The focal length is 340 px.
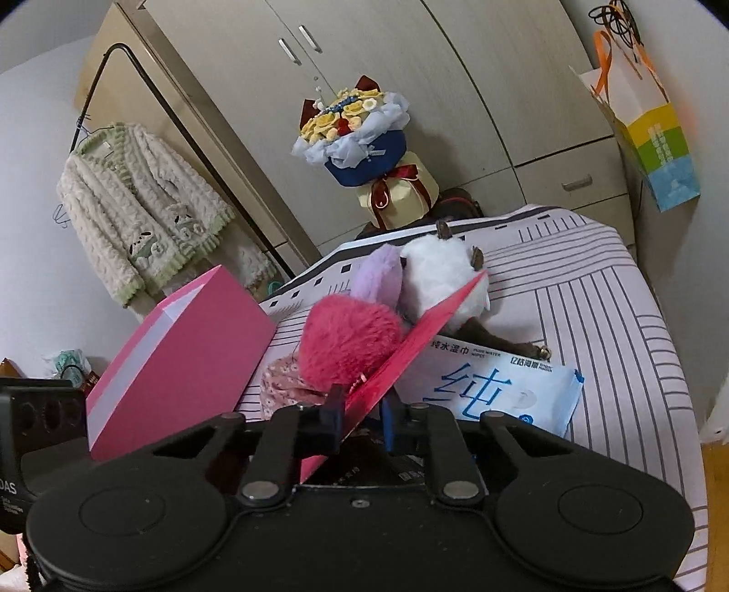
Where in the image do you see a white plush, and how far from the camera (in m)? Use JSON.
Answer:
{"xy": [437, 277], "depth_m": 0.234}

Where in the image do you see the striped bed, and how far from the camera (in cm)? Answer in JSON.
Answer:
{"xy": [592, 318], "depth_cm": 19.8}

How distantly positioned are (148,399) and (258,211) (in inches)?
44.44

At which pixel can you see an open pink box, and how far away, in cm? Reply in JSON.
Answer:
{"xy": [182, 354], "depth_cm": 30.2}

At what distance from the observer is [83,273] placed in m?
1.234

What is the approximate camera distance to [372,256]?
239 mm

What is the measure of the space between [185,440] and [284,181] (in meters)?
1.076

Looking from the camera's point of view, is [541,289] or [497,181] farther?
[497,181]

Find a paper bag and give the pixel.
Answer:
(651, 136)

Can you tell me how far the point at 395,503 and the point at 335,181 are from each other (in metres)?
1.038

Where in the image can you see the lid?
(410, 341)

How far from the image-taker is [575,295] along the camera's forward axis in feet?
0.725

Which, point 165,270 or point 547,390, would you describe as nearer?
point 547,390

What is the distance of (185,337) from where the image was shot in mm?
310

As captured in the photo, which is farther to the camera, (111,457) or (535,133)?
(535,133)

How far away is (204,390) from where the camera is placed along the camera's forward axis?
0.314 metres

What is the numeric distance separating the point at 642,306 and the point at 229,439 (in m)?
0.254

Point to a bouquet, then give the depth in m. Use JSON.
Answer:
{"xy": [365, 136], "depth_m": 0.627}

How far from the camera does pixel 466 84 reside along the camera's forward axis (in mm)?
701

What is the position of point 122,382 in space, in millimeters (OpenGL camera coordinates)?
(-343, -96, -397)

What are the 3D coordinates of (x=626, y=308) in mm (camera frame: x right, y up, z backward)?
(187, 5, -185)

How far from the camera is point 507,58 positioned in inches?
24.35

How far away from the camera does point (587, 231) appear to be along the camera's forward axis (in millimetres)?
263
